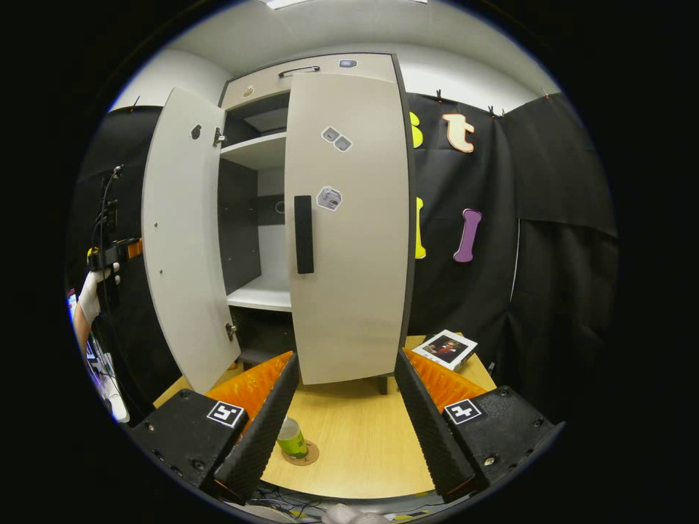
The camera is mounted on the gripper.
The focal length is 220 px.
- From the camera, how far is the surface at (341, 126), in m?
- 0.364m
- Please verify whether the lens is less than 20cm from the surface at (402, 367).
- yes
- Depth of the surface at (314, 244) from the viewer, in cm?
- 40.5cm
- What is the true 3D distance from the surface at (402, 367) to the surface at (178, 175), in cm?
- 54.9cm
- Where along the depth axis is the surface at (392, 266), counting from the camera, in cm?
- 45.7cm
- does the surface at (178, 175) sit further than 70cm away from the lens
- no
